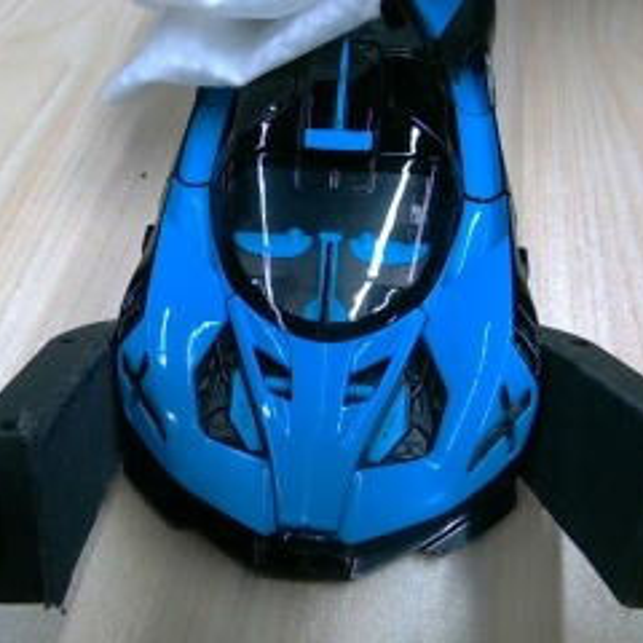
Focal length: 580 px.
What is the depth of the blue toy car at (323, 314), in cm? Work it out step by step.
Actual size ≈ 8.1 cm
Endpoints: (298, 61), (350, 576)
Apparent size = √((350 − 298)² + (576 − 61)²) = 518 px
Distance = focal length × actual size ÷ apparent size = 580 × 8.1 ÷ 518 = 9.1 cm
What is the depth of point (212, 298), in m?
0.09
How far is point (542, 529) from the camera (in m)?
0.10
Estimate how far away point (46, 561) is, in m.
0.07
